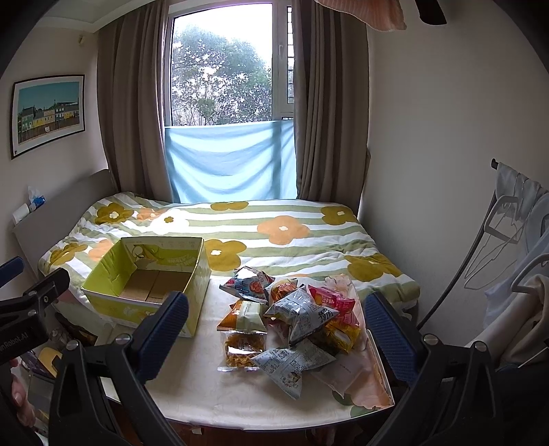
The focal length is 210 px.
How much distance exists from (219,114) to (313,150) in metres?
0.787

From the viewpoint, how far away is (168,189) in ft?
5.124

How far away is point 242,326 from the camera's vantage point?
38.0 centimetres

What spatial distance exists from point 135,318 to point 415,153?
120.9 centimetres

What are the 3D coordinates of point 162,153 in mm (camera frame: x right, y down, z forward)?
(-884, -642, 1400)

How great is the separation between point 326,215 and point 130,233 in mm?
1186

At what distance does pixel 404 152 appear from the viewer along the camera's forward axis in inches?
34.43

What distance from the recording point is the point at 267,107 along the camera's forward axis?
1.418m

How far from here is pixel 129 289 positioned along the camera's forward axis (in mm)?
505

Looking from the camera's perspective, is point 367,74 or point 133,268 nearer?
point 133,268

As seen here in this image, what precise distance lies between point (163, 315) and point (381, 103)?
4.666ft

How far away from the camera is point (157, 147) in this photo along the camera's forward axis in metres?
1.365

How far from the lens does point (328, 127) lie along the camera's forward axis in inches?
51.44

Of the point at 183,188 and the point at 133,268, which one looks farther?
the point at 183,188

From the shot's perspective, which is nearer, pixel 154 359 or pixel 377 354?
pixel 154 359

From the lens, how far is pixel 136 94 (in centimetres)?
116.5

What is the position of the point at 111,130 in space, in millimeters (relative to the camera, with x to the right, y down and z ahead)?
(-1365, -873, 1195)

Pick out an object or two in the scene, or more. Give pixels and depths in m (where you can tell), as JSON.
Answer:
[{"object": "clear waffle packet", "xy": [242, 348]}, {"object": "grey-white bag", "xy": [292, 361], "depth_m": 0.303}, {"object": "flowered striped quilt", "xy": [274, 233], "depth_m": 1.087}]
